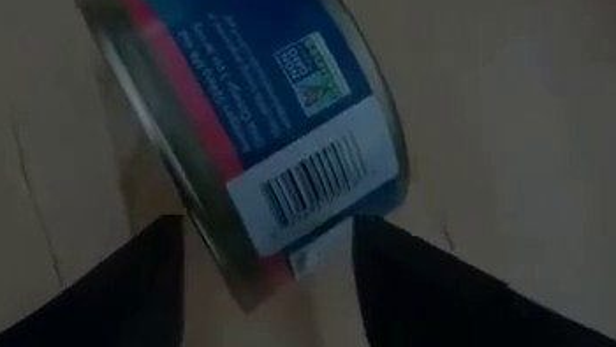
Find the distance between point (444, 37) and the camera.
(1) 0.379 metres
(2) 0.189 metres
2
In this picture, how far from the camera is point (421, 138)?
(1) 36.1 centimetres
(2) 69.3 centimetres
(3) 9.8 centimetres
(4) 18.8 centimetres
4
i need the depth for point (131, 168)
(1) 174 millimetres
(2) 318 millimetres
1
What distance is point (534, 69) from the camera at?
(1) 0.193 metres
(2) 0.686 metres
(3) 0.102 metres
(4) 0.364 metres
1
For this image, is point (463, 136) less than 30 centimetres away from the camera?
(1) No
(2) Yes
2
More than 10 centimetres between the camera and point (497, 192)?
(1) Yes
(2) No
1
